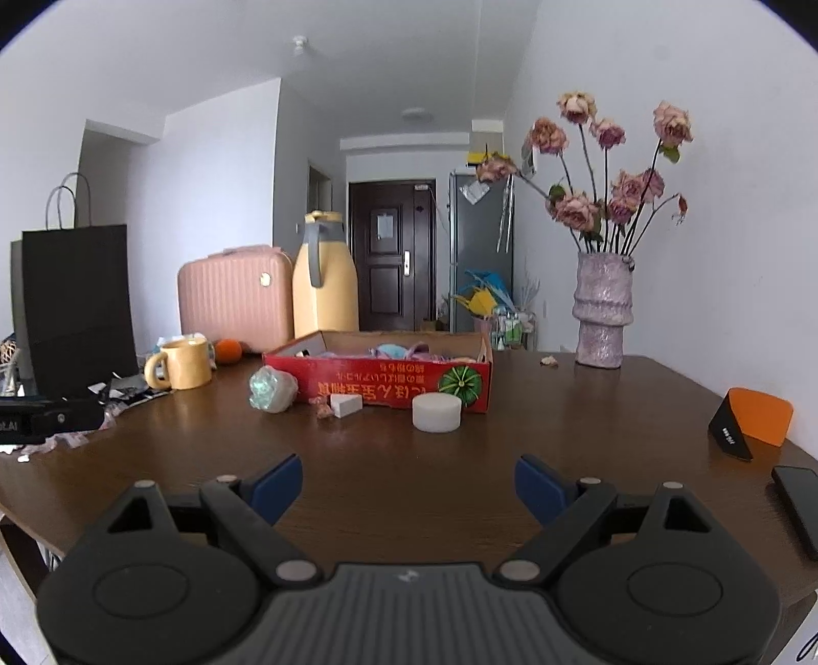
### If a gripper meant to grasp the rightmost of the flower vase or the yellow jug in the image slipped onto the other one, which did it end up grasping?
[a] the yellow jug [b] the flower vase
[a]

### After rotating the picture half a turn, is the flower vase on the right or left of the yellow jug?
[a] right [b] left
[b]

